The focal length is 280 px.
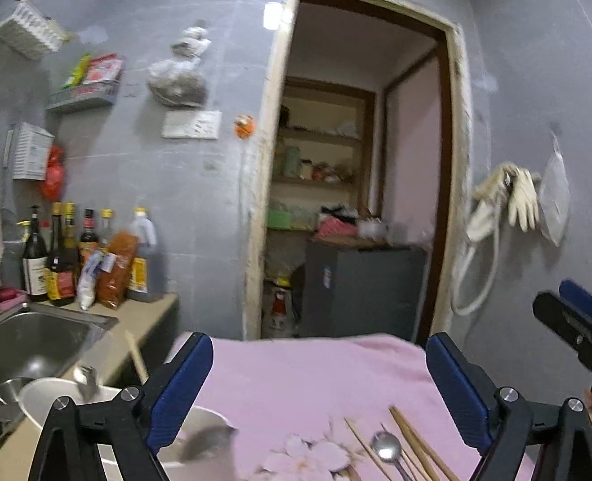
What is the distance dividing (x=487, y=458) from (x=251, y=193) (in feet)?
2.596

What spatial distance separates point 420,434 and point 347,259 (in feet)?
3.158

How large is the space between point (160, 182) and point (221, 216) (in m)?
0.219

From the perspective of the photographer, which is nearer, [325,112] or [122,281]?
[122,281]

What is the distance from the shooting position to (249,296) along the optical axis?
0.821 m

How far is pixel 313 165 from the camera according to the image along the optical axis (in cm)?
214.2

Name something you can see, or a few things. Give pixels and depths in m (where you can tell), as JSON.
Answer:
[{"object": "steel sink", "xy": [23, 347]}, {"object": "chopstick", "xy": [135, 356]}, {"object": "metal spoon", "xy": [386, 446], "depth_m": 0.249}, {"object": "beige counter", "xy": [153, 311], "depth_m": 0.621}, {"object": "grey cabinet", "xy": [360, 289], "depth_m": 1.238}, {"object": "pink flowered cloth", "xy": [315, 379], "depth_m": 0.405}]

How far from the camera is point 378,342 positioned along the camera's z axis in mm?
506

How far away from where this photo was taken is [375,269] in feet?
4.082

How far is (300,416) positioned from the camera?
0.316 meters

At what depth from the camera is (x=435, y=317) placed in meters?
0.965

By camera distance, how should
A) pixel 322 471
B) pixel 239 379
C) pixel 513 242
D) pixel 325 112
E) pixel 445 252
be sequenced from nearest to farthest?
pixel 322 471 → pixel 239 379 → pixel 513 242 → pixel 445 252 → pixel 325 112

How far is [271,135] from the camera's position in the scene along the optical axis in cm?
79.1

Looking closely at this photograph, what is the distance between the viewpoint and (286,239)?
85.08 inches

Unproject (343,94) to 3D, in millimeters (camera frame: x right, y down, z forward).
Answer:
(361, -1198, 2001)

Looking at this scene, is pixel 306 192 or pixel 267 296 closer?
pixel 267 296

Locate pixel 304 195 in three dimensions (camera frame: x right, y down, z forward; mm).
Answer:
(68, -355, 2155)

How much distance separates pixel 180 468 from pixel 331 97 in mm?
2378
